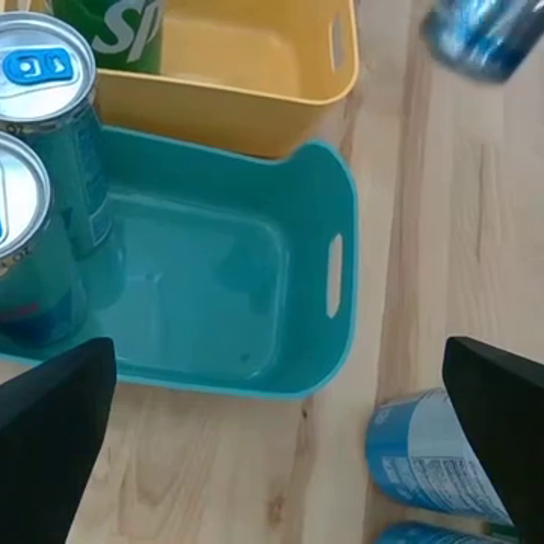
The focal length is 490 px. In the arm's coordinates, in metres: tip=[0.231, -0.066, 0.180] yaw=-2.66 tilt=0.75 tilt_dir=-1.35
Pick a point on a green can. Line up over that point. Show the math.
Green can: at (118, 23)
Spot straight below the gripper: (183, 428)
Gap right in the picture ~ -0.054 m
Gap up in the picture ~ 0.195 m
Picture right, in the arm's axes = (cos(yaw), sin(yaw)) = (cos(-2.66), sin(-2.66)) = (-0.886, -0.463)
Picture up, in the arm's axes = (-sin(yaw), cos(yaw)) = (0.463, -0.886)
Move = gap right * picture right + gap up * picture up = -0.054 * (-0.886, -0.463) + 0.195 * (0.463, -0.886) = (0.138, -0.148) m
Goal = tip + move = (0.231, -0.066) + (0.138, -0.148) = (0.369, -0.214) m
Length of the move = sqrt(0.138**2 + (-0.148)**2) = 0.202 m
Already lined up (within 0.02 m)? 0.202 >= 0.02, so no
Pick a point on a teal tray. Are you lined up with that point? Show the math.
Teal tray: at (212, 277)
Spot straight below the gripper: (183, 428)
Gap right in the picture ~ 0.015 m
Gap up in the picture ~ 0.095 m
Picture right, in the arm's axes = (cos(yaw), sin(yaw)) = (cos(-2.66), sin(-2.66)) = (-0.886, -0.463)
Picture up, in the arm's axes = (-sin(yaw), cos(yaw)) = (0.463, -0.886)
Move = gap right * picture right + gap up * picture up = 0.015 * (-0.886, -0.463) + 0.095 * (0.463, -0.886) = (0.031, -0.091) m
Goal = tip + move = (0.231, -0.066) + (0.031, -0.091) = (0.262, -0.157) m
Length of the move = sqrt(0.031**2 + (-0.091)**2) = 0.096 m
Lined up (within 0.02 m)? 0.096 >= 0.02, so no
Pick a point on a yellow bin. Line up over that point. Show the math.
Yellow bin: at (259, 70)
Spot straight below the gripper: (183, 428)
Gap right in the picture ~ 0.048 m
Gap up in the picture ~ 0.272 m
Picture right, in the arm's axes = (cos(yaw), sin(yaw)) = (cos(-2.66), sin(-2.66)) = (-0.886, -0.463)
Picture up, in the arm's axes = (-sin(yaw), cos(yaw)) = (0.463, -0.886)
Move = gap right * picture right + gap up * picture up = 0.048 * (-0.886, -0.463) + 0.272 * (0.463, -0.886) = (0.083, -0.263) m
Goal = tip + move = (0.231, -0.066) + (0.083, -0.263) = (0.314, -0.329) m
Length of the move = sqrt(0.083**2 + (-0.263)**2) = 0.276 m
Already lined up (within 0.02 m)? 0.276 >= 0.02, so no
